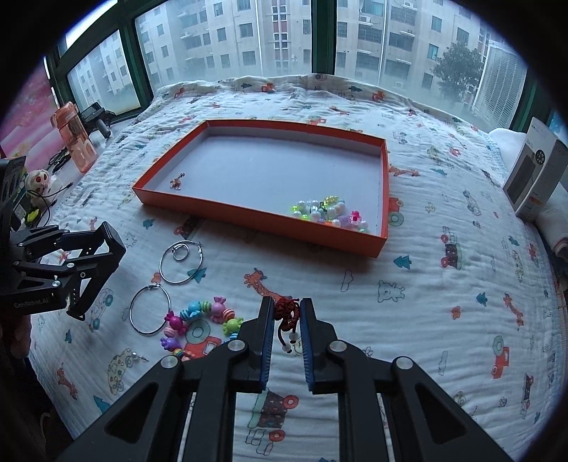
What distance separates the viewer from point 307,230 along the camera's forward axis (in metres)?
0.182

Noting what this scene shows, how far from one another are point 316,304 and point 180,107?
590 mm

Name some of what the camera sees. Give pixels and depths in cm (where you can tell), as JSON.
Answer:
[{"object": "orange bottle", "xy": [74, 137]}, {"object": "white box", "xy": [536, 174]}, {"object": "pearly bead bracelet", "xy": [328, 210]}, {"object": "patterned white blanket", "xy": [443, 284], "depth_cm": 16.9}, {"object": "orange tray", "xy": [255, 217], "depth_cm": 19.1}, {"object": "candy bead bracelet", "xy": [198, 321]}]

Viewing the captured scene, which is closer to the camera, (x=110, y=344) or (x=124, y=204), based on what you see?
(x=110, y=344)

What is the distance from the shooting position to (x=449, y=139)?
32.7cm

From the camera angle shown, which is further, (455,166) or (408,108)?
(408,108)

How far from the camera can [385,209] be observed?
0.605 ft

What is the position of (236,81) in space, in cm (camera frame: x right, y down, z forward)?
(-13.1, -44.3, 45.7)

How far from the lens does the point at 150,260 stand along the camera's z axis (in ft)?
0.654

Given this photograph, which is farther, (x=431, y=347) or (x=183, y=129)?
(x=183, y=129)

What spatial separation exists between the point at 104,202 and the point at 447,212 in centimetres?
51.3

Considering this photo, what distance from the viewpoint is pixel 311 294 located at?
175 millimetres

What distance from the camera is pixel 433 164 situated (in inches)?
11.02

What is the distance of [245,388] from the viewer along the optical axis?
6.1 cm

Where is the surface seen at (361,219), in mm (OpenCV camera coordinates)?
(78, -27, 212)

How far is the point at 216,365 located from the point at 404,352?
148 mm

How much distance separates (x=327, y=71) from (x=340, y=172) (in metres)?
0.353

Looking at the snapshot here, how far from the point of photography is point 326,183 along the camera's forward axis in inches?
9.72
